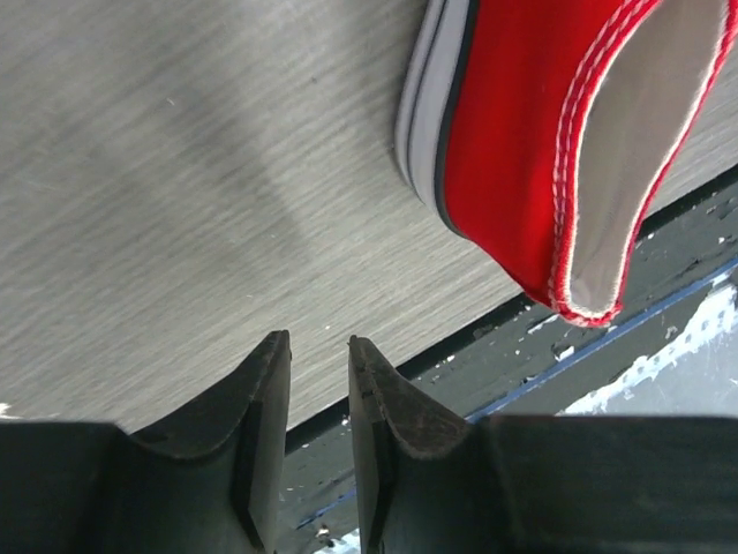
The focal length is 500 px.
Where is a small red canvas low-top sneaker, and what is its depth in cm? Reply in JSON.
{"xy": [557, 87], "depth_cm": 10.7}
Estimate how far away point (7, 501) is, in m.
0.031
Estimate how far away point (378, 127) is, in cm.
16.3
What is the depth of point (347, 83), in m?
0.151
